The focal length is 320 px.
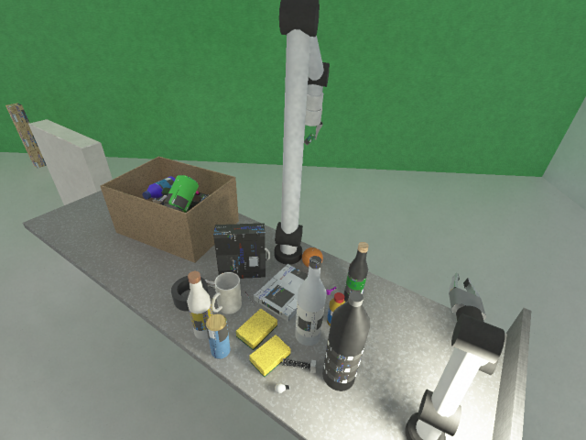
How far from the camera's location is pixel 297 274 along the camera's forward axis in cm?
113.5

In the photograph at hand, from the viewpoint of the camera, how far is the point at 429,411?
0.662m

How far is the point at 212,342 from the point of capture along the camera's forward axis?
2.780 feet

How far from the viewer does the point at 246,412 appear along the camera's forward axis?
1.418 m

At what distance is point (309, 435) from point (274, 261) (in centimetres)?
59.5

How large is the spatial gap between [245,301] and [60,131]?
1.655m

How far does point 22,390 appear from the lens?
1.457 metres

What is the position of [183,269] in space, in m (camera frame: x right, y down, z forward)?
(-0.396, 0.181, 1.169)

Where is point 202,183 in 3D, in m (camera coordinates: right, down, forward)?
(-0.389, -0.156, 1.392)

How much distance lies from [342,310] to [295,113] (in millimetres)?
554

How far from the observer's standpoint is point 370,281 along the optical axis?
1157 millimetres

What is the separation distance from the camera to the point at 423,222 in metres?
2.674

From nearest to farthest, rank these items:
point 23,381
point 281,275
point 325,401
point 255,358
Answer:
point 325,401
point 255,358
point 281,275
point 23,381

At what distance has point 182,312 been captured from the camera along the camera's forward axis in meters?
1.018

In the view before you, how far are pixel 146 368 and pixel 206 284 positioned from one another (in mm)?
839

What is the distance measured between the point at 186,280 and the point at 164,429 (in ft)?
2.496

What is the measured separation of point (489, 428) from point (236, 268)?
32.23 inches

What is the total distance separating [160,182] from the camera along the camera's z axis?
1.279 metres

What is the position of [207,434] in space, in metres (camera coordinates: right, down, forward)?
(-0.356, 0.893, 1.343)

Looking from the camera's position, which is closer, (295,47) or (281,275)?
(295,47)

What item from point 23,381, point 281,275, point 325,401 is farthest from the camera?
point 23,381

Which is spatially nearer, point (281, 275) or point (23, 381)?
point (281, 275)
